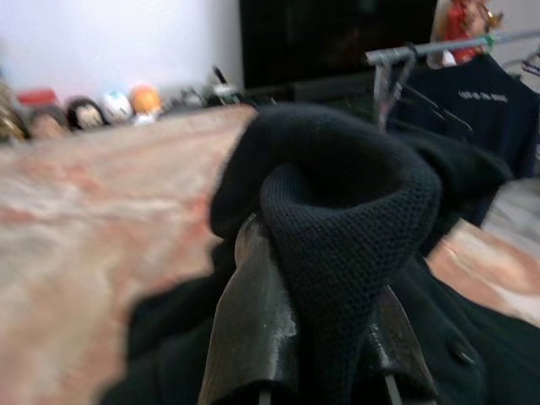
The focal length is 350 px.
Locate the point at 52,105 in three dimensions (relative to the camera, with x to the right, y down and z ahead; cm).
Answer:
(-66.7, -28.4, 101.9)

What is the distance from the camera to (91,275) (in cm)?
27.7

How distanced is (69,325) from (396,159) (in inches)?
9.91

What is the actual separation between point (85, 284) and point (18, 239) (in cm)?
11.9

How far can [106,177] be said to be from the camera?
44.5 centimetres

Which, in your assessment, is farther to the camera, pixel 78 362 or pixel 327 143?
pixel 78 362

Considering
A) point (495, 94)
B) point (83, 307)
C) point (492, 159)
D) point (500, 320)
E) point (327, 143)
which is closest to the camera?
point (327, 143)

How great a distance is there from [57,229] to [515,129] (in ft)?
3.478

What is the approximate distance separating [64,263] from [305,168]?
285 millimetres

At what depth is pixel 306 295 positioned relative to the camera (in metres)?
0.058

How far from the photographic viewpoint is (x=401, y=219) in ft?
0.195

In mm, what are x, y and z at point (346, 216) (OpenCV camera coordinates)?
(13, 3, 62)

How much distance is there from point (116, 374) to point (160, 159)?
0.343 metres

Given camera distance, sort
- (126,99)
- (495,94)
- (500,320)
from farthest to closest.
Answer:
(126,99) → (495,94) → (500,320)

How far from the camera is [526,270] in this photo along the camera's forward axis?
26.7cm

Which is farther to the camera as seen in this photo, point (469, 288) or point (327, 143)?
point (469, 288)

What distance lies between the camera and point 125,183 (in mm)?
427

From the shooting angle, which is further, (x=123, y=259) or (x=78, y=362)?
(x=123, y=259)

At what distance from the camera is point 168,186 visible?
0.416 meters

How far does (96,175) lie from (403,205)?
0.471m

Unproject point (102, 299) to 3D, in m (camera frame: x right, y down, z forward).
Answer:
(-0.128, 0.074, 0.253)

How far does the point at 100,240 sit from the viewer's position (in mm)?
320

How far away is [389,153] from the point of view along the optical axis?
0.070m
